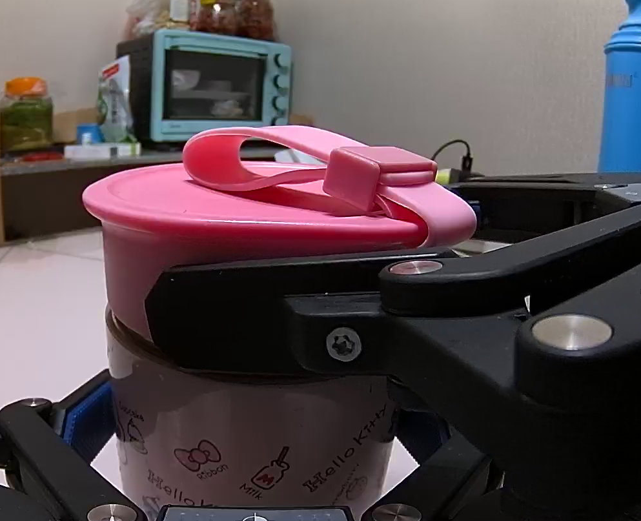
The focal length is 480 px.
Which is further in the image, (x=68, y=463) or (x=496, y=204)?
(x=496, y=204)

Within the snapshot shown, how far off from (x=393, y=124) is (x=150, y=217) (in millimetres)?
1172

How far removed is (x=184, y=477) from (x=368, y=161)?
0.080 metres

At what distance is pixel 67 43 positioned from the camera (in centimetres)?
111.6

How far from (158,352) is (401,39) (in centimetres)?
120.0

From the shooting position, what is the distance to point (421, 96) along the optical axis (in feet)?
3.658

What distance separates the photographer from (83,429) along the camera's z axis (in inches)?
3.78

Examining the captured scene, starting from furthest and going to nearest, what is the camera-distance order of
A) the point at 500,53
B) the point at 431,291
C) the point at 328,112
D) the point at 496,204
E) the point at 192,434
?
1. the point at 328,112
2. the point at 500,53
3. the point at 496,204
4. the point at 192,434
5. the point at 431,291

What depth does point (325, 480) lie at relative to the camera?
9.6cm

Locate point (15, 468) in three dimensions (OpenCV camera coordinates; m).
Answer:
(-0.060, 0.043, 0.077)

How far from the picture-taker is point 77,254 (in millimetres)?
501

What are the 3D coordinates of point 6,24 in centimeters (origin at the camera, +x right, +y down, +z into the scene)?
(-80.6, -63.7, 97.3)

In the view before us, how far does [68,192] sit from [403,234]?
1.233 m

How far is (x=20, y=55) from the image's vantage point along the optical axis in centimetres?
102.9

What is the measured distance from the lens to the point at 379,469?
107 millimetres

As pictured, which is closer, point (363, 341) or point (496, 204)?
point (363, 341)

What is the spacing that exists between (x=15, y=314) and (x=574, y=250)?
393mm

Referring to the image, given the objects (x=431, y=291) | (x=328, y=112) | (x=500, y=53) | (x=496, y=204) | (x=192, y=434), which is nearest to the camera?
(x=431, y=291)

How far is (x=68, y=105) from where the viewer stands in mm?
1161

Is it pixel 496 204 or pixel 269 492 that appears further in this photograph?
pixel 496 204

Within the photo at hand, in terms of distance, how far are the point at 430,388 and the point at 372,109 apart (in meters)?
1.228

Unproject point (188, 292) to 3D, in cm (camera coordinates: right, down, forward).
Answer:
(-2.3, 0.6, 8.4)

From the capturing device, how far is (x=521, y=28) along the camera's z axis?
0.911 meters
